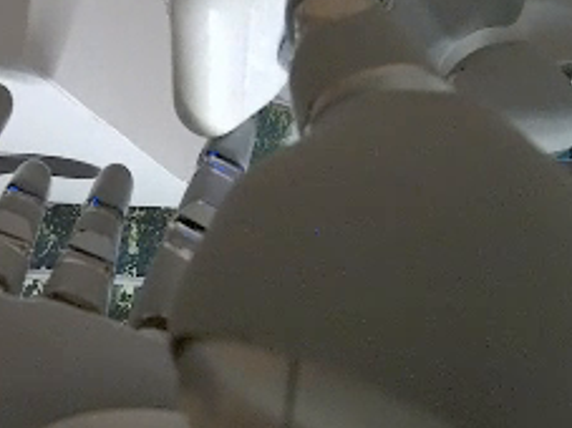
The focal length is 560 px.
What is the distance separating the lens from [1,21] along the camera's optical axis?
0.175 metres

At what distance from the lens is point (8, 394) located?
5.6cm

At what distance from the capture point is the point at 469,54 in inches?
9.41

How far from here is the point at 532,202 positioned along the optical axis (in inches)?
2.51

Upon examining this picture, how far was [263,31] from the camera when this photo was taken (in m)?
0.152

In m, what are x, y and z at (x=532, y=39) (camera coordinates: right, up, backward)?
(0.090, 0.064, -0.254)

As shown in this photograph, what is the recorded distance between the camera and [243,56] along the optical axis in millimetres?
154

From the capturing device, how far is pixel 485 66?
0.224 m

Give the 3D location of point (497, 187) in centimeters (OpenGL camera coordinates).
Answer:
(1.9, 0.3, -6.4)

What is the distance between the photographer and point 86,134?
0.851ft

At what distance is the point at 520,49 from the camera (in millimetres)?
240
